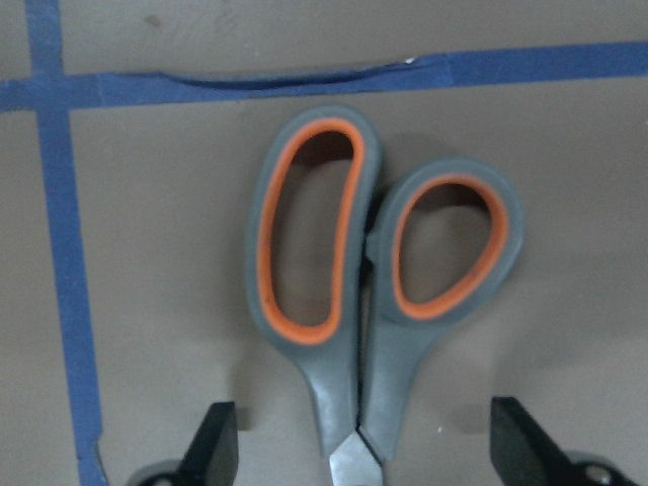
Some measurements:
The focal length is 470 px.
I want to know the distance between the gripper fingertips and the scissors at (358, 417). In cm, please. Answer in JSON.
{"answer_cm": 1.7}
